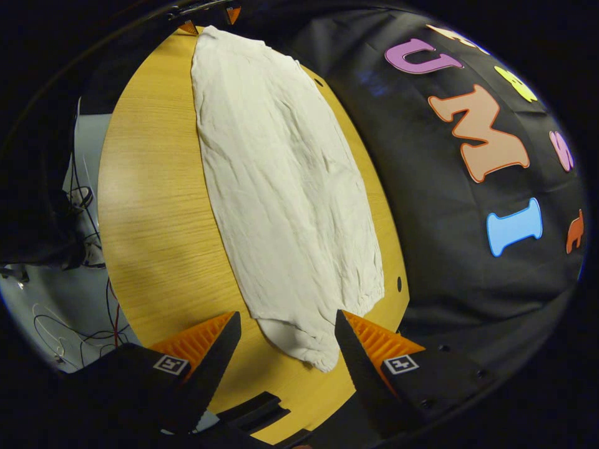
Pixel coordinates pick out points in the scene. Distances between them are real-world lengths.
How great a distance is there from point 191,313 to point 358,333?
0.12m

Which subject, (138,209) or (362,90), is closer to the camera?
(138,209)

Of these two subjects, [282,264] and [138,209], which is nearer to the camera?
[138,209]

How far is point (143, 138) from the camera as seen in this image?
12.2cm

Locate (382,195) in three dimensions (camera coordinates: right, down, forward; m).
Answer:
(0.304, -0.121, 0.682)

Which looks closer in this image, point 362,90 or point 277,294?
point 277,294

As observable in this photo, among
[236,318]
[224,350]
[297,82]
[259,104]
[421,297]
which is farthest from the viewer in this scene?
[421,297]

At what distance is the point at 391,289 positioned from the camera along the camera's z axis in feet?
1.68

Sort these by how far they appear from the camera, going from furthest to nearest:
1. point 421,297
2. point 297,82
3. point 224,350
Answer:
point 421,297 → point 297,82 → point 224,350

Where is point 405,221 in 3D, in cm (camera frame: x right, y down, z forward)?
(40.8, -1.4, 69.3)

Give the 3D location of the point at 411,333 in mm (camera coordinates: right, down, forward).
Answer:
(524, 557, 680)

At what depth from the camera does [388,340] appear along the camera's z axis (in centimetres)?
9.4

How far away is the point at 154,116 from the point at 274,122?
179 millimetres

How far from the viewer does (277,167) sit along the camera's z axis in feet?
0.80

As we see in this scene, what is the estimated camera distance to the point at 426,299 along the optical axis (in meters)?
0.66

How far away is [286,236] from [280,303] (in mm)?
83

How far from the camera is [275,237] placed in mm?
211

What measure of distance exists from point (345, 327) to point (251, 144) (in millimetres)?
233

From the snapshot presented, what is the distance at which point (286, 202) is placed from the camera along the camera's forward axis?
9.39 inches

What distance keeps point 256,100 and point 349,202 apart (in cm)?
27.1

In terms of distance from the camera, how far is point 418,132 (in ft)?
1.95

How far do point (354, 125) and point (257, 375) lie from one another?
3.204ft

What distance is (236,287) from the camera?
0.17m
